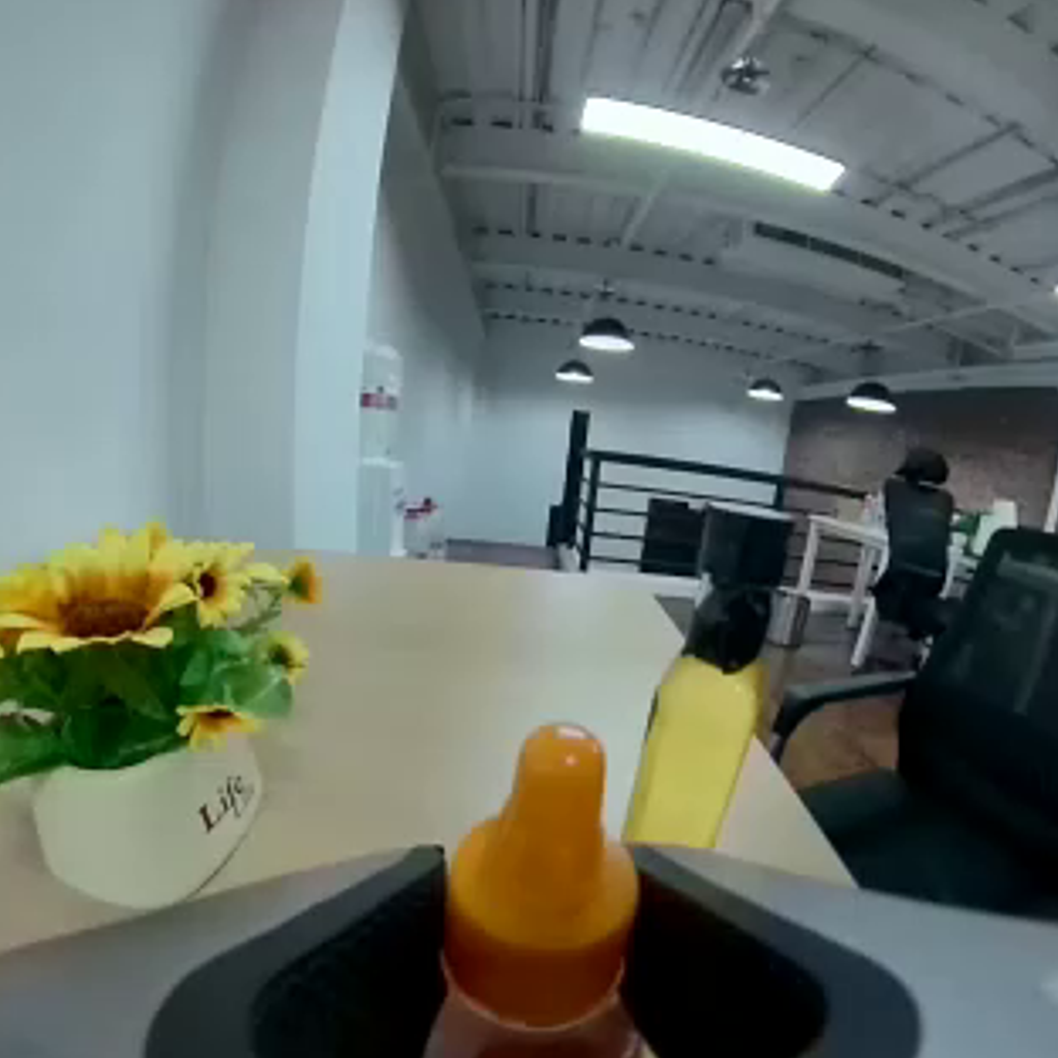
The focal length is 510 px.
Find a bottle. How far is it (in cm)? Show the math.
Position in the image: (707, 707)
Opposite edges: (669, 668), (758, 690)
Apparent size = sqrt((758 - 669)^2 + (690 - 668)^2) = 92 px
Actual size: about 3.5 cm
Depth = focal length * actual size / apparent size = 510 * 3.5 / 92 = 19.4 cm
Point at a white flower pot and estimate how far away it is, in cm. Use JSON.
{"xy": [140, 832], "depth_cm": 17.9}
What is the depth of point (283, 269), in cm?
99.9
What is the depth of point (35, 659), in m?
0.153
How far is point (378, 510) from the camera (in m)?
1.912
